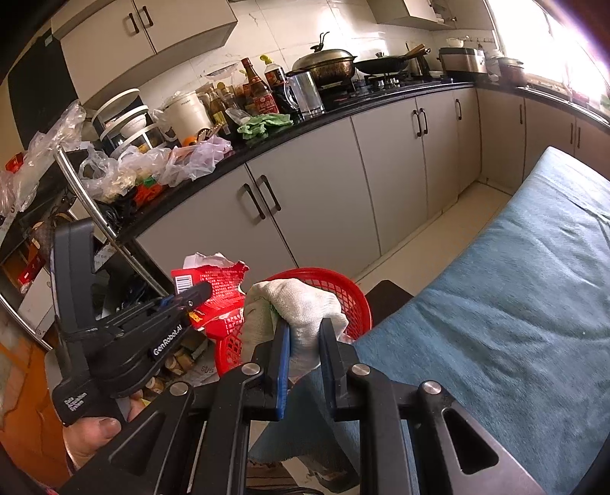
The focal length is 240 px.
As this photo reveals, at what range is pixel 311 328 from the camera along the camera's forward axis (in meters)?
0.107

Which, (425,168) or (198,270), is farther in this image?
(425,168)

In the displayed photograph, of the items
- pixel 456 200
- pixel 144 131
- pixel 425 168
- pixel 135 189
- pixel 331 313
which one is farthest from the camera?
pixel 456 200

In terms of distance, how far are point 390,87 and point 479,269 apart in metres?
1.017

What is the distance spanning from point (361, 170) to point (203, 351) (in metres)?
1.096

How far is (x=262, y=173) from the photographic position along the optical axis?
646 millimetres

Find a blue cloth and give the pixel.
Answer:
(515, 305)

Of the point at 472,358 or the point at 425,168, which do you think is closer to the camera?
the point at 472,358

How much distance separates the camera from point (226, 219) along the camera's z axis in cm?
66.6

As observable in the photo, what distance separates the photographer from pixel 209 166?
54.5 centimetres

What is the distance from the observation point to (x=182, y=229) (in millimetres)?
613

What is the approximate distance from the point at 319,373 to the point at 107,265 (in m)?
1.233

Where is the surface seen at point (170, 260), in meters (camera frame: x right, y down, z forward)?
(-0.396, -0.006, 0.637)

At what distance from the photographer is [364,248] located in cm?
102.3

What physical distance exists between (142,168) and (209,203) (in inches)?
10.46

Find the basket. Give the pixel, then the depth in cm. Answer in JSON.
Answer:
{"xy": [355, 301], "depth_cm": 28.5}

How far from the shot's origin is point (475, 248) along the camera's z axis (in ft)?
0.587

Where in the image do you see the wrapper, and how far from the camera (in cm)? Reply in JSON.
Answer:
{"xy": [214, 278], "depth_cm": 22.6}

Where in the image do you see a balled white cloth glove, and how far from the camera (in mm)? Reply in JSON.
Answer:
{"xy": [301, 305], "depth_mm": 111}

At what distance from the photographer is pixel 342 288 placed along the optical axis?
30.7 centimetres

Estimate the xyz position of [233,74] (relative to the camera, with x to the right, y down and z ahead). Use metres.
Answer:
(-0.289, -0.823, 0.741)
